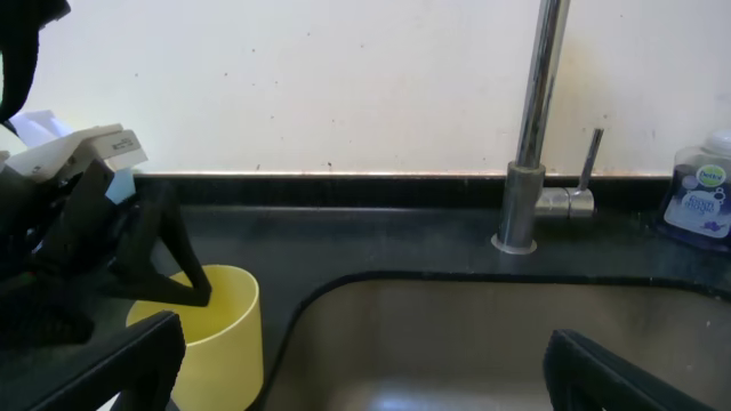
how far away is the surface at (408, 83) from the camera in this shot
Report lengths in cm. No need to be exact. Don't use digits.
Forty-five centimetres.
Estimate the distance from the camera to the surface at (495, 377). Report lengths in cm. No need to be exact. Don't use digits.
Thirty-eight centimetres.
Tell me if the surface at (344, 70) is nearer to the camera than 70 centimetres. Write 1 for yes and 0 for no.
1
From the camera, how far is the surface at (263, 202)? Report lengths in cm. No need to be exact. Don't use digits.
Fifty-two centimetres.
please estimate depth for the surface at (329, 262)
Report lengths in cm. No need to be exact. Don't use digits.
Forty centimetres.
What's the camera's distance to the surface at (457, 111)? Report lengths in cm. No need to be exact. Don't use digits.
Forty-six centimetres.
What's the length of the vector from the surface at (408, 83) to the surface at (675, 215)? Report lengths in cm. No need to be exact. Don't use digits.
Thirty-four centimetres.
